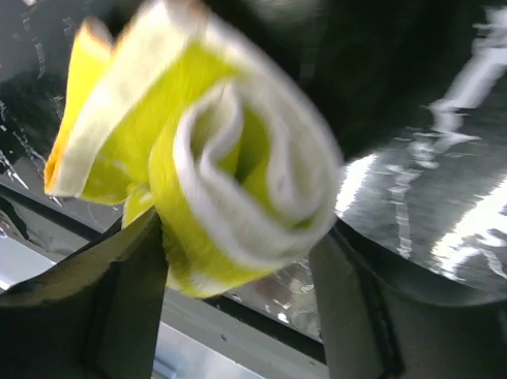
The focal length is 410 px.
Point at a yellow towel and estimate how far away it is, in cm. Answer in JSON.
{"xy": [184, 124], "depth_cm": 11.1}
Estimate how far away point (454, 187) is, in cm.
13.0
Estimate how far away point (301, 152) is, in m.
0.110
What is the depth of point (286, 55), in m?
0.122
